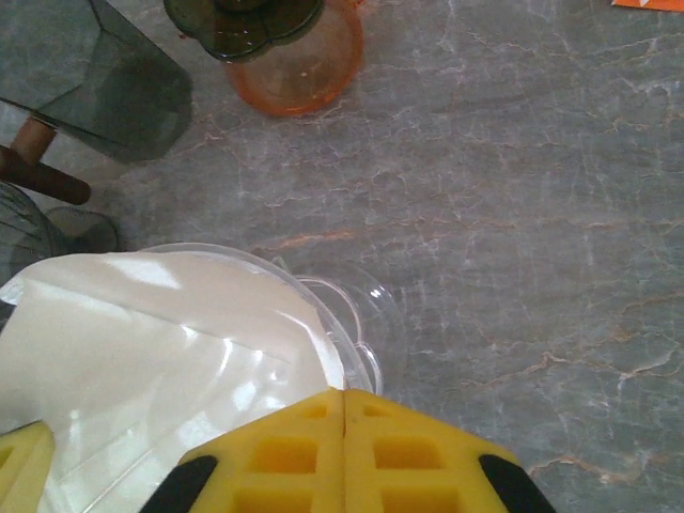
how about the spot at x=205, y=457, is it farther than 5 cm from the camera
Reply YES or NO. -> YES.
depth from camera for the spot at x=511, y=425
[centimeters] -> About 27.5 cm.
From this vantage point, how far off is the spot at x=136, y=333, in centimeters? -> About 12.8 cm.
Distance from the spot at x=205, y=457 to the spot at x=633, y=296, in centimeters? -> About 29.2 cm.
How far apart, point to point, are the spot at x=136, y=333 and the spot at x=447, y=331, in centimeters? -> About 20.8 cm.
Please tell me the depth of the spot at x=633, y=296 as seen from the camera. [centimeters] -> About 26.8 cm.
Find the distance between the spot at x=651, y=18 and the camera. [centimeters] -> About 27.7 cm.
